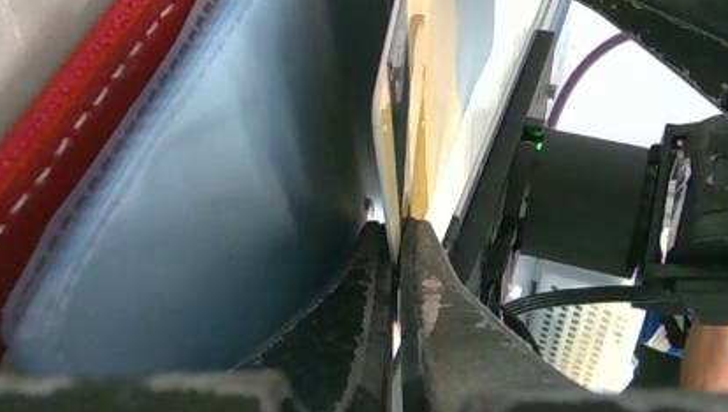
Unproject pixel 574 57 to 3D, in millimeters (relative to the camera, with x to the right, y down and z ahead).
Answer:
(171, -120, 600)

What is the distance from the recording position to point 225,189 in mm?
88

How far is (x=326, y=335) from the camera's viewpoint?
0.09 meters

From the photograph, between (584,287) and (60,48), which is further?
(584,287)

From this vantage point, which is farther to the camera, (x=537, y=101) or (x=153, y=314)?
(x=537, y=101)

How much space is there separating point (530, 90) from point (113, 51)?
1.038ft

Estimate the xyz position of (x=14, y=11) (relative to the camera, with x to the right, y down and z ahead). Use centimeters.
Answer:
(-3.0, -1.7, 6.5)

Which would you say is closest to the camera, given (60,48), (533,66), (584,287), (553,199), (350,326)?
(60,48)

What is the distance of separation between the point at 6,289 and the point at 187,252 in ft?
0.07

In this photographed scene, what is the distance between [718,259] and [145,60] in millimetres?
281

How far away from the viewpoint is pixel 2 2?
0.209 ft

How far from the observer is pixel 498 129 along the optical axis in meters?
0.34

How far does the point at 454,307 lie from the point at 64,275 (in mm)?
49

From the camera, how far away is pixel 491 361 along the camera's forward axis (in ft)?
0.26

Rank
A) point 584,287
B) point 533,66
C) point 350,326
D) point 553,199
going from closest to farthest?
point 350,326, point 553,199, point 584,287, point 533,66

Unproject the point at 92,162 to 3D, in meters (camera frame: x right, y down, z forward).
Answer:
(-0.025, -0.004, 0.072)

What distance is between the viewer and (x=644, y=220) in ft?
1.07

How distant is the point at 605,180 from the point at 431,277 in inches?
9.68

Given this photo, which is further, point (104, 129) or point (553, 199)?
point (553, 199)

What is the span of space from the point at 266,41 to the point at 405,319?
38mm

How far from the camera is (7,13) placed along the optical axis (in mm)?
65

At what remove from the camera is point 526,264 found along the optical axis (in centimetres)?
37.1

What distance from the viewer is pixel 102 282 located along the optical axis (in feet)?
0.22
